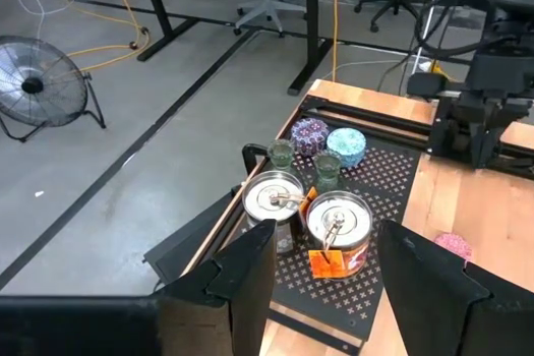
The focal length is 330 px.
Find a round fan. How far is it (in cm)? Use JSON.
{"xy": [32, 80], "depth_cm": 190.4}
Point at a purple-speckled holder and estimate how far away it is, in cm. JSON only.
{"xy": [309, 130], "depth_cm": 54.7}
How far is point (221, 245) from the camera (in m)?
0.61
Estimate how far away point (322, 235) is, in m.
0.36
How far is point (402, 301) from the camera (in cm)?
8.6
